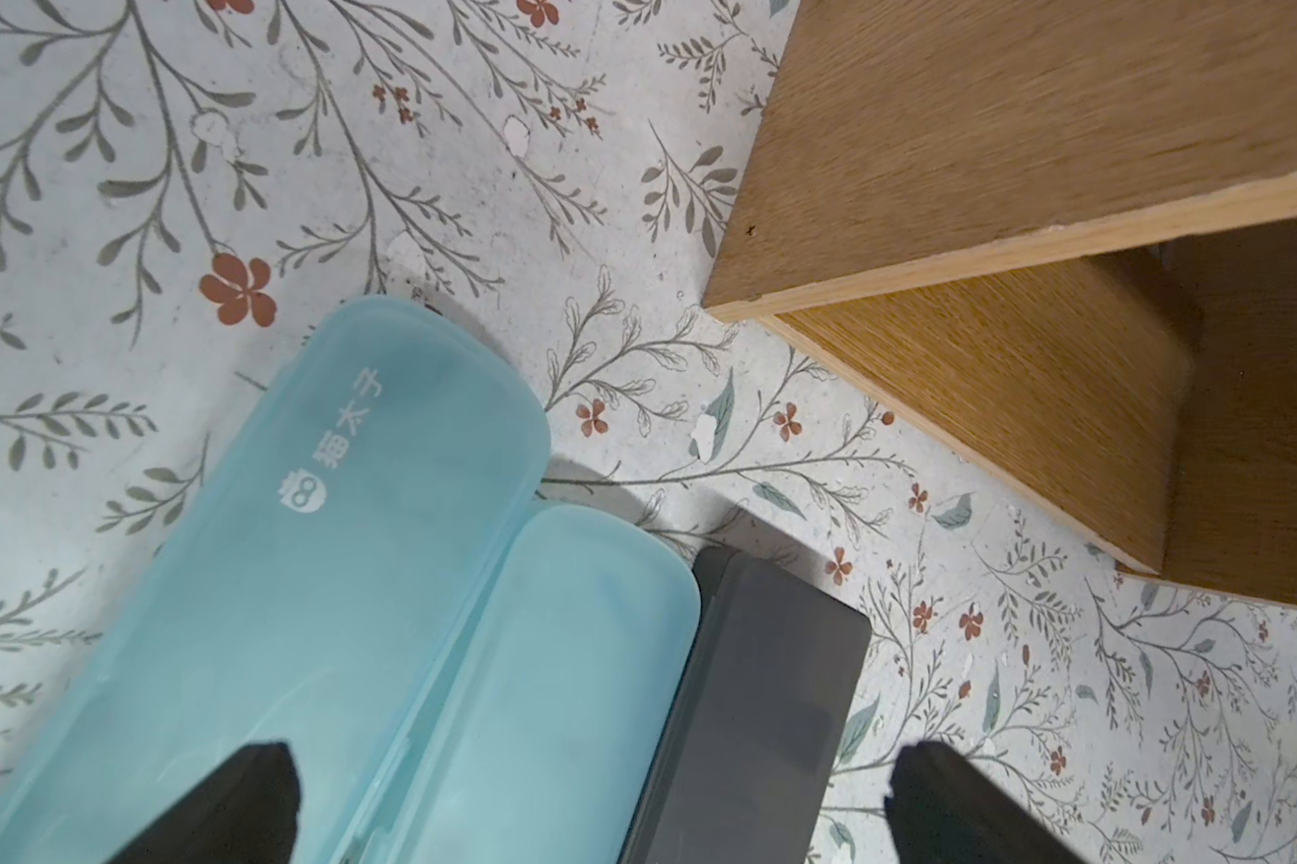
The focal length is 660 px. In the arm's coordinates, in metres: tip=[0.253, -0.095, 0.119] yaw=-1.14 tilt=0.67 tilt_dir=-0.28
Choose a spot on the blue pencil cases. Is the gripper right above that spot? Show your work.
Blue pencil cases: at (366, 555)
Where the gripper would land: (437, 598)
Offset right in the image ≈ -0.019 m
Offset up in the image ≈ 0.013 m
Image right, in the arm's axes = (cos(yaw), sin(yaw)) = (cos(-1.14), sin(-1.14)) = (0.418, -0.909)
Image up, in the arm's axes = (-sin(yaw), cos(yaw)) = (0.909, 0.418)
Move = offset right × image right + offset up × image up = -0.019 × (0.418, -0.909) + 0.013 × (0.909, 0.418) = (0.004, 0.023) m
New position = tip + move = (0.253, -0.095) + (0.004, 0.023) = (0.257, -0.072) m
Length of the move = √(0.004² + 0.023²) = 0.023 m
Lined up (within 0.02 m)? 0.023 ≥ 0.02, so no
